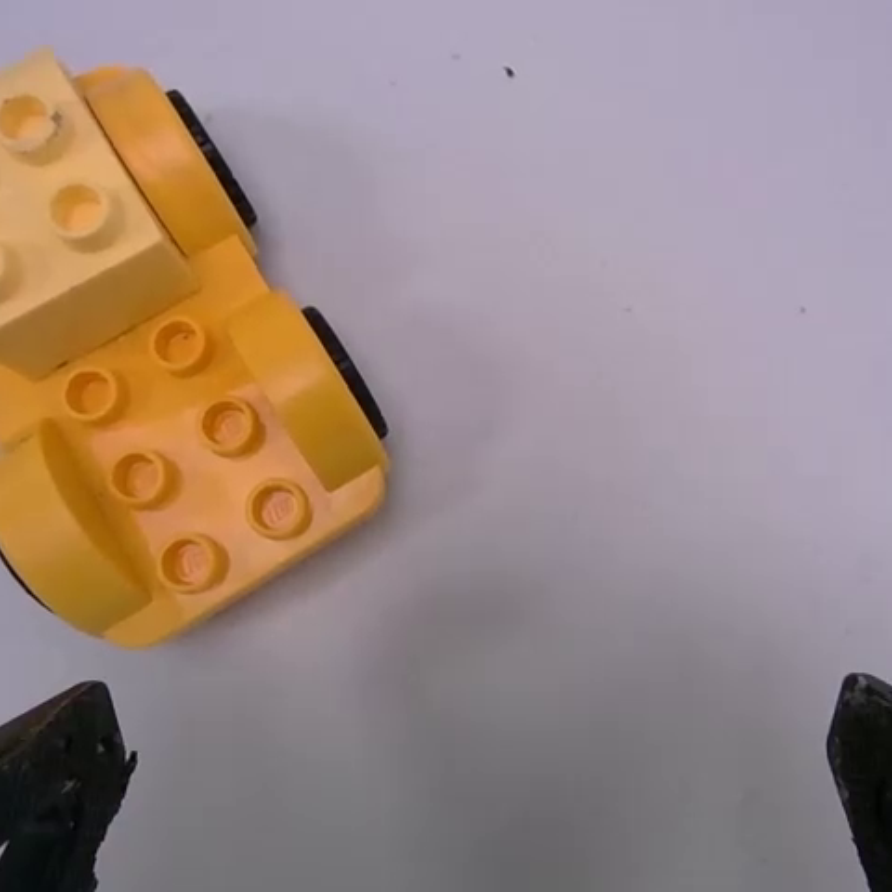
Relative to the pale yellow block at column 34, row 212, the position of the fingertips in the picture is lower.
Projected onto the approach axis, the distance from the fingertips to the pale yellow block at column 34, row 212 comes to 3.9 centimetres.
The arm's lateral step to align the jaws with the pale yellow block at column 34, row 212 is 6.5 centimetres to the left.
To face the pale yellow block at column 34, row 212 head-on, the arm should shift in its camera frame up.
